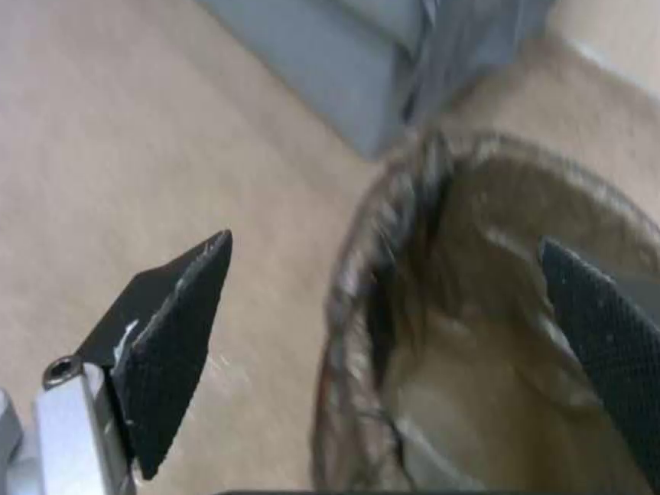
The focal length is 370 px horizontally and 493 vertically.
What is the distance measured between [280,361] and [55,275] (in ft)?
0.839

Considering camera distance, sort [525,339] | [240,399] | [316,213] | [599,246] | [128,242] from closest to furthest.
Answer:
[599,246] < [525,339] < [240,399] < [128,242] < [316,213]

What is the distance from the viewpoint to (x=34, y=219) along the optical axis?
17.58 inches

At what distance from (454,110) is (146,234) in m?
0.571

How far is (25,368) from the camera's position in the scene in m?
0.361

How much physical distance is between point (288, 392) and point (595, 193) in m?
0.302

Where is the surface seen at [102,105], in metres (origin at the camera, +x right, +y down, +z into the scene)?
(-0.339, -0.158, 0.564)

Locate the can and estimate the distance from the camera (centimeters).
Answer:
(402, 218), 21.3 centimeters

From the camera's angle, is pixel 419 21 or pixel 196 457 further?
pixel 419 21

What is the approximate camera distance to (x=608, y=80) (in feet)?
2.917

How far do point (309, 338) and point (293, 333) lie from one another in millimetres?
19

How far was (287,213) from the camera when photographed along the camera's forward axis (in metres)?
0.528

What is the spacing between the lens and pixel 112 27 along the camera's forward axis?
670 millimetres

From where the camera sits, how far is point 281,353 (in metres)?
0.415

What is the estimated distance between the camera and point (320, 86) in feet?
1.966

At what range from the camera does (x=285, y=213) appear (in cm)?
52.7

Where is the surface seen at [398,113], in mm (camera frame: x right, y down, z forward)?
(98, -144, 535)

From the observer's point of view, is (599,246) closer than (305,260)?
Yes
